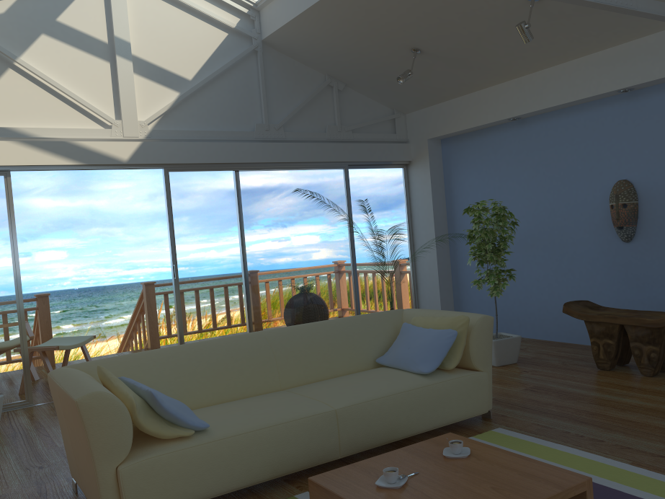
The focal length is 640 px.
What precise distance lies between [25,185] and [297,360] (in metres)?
9.34

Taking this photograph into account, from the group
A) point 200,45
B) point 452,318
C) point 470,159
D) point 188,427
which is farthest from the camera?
point 470,159

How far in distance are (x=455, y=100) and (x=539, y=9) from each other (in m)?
1.90

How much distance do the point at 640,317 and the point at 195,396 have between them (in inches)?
125

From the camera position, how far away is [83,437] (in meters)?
2.73

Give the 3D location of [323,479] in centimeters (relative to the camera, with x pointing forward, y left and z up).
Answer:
(265, 4, -95)

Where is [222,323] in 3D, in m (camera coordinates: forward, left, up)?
(6.27, 1.08, -0.72)

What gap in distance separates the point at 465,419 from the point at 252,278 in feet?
10.6

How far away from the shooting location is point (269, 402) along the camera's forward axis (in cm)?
339

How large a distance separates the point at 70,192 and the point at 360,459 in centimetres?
994

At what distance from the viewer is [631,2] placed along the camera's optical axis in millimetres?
3273

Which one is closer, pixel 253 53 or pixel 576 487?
pixel 576 487

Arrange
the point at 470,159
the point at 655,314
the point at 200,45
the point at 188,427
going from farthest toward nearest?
the point at 470,159 → the point at 200,45 → the point at 655,314 → the point at 188,427

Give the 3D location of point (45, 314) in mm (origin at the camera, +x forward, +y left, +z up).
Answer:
(7268, 3241, -735)

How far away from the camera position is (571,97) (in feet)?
18.2

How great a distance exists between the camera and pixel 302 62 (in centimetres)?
681

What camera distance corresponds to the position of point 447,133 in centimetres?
694

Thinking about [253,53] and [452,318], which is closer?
[452,318]

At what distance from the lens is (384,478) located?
101 inches

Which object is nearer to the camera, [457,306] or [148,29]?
[148,29]

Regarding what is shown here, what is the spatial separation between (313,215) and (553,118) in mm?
2594

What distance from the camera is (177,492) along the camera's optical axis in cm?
281

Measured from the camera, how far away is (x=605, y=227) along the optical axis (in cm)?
560
